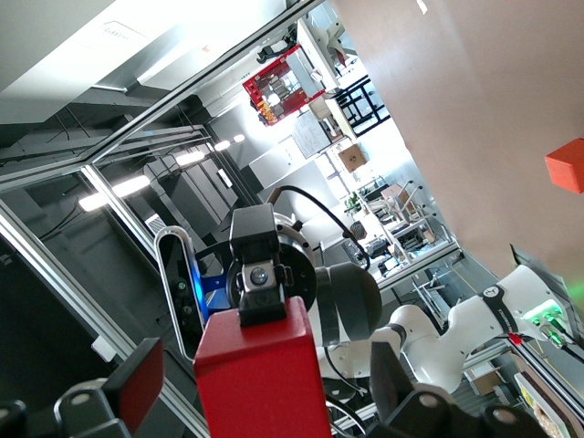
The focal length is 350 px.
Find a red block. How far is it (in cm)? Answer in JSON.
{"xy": [256, 373], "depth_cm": 16.4}
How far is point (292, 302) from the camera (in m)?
0.20
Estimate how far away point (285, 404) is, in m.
0.17
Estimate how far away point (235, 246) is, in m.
0.20
